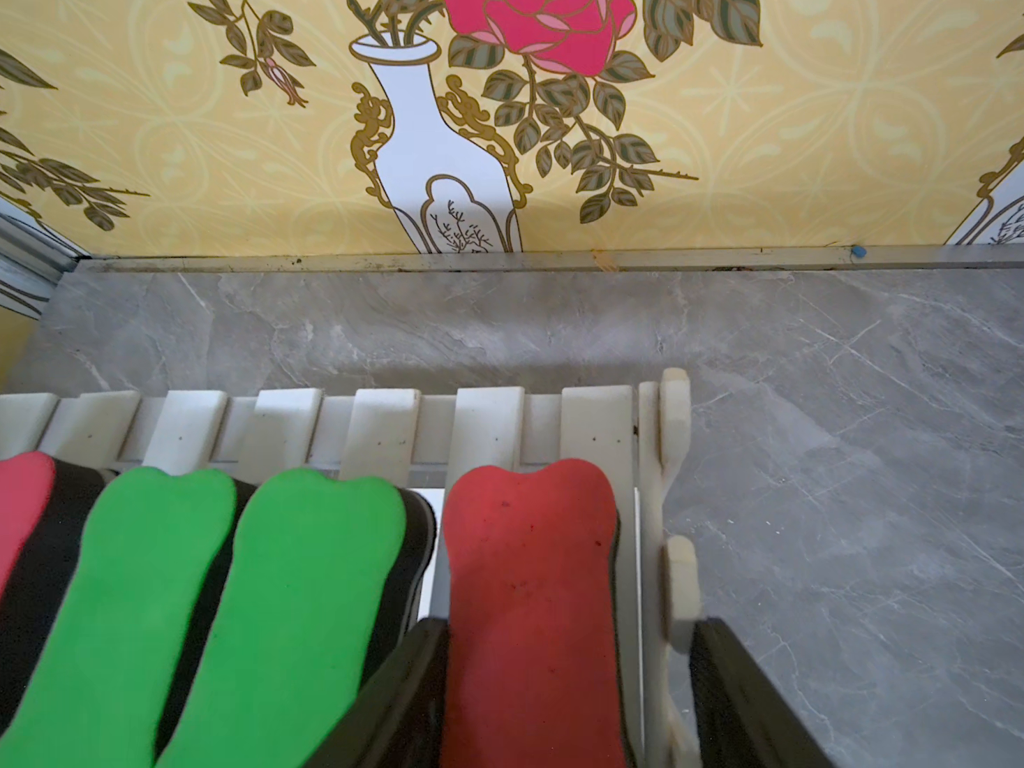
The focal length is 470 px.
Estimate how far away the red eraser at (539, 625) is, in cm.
8.9
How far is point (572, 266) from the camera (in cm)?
50.8
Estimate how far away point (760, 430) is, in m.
0.406
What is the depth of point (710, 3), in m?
0.306
